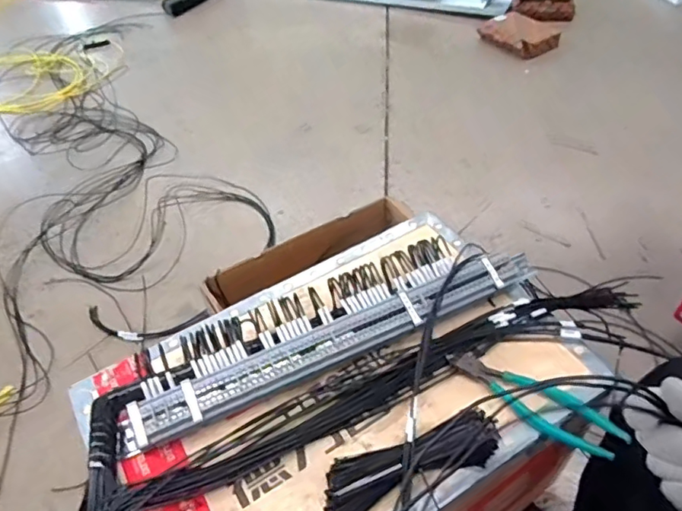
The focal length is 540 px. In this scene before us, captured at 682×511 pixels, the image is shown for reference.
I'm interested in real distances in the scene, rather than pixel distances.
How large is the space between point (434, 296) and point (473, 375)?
94 millimetres

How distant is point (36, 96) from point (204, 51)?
2.236ft

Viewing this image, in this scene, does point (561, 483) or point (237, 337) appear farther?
point (561, 483)

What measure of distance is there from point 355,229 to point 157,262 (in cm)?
53.9

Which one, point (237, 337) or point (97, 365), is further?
point (97, 365)

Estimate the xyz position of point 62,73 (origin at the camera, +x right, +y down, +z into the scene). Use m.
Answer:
(-1.121, -0.735, 2.163)

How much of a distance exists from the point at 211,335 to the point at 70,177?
4.140 ft

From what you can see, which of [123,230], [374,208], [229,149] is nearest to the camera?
[374,208]

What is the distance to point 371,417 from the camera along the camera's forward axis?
0.563m

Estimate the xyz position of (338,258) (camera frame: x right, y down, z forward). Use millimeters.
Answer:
(-4, 5, 718)

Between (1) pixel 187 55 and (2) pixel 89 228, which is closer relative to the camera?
(2) pixel 89 228

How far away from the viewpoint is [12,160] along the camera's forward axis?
1717 mm

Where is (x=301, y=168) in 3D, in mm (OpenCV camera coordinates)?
(-117, -255, 1569)

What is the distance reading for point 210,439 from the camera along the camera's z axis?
1.841 ft

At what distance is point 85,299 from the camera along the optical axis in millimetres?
1261

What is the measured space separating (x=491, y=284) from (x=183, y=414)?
1.192 feet

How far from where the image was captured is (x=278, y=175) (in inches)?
61.54

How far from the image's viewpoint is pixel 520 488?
0.637 m

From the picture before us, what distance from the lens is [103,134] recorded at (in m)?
1.759

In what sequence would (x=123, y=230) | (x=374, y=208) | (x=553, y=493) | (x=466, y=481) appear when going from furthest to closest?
(x=123, y=230), (x=374, y=208), (x=553, y=493), (x=466, y=481)

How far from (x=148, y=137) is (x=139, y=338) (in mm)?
847

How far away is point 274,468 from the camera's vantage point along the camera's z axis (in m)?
0.531

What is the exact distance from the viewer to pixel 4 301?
129.2cm
